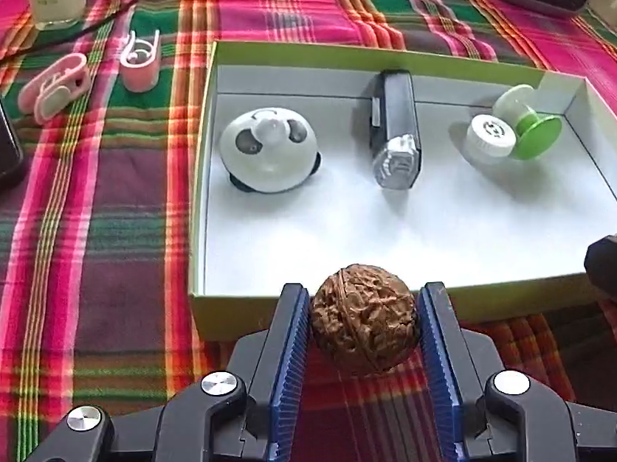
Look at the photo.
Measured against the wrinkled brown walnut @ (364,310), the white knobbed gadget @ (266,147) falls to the left in the image.
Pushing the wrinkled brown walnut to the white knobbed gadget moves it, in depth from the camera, farther
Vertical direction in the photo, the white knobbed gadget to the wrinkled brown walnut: down.
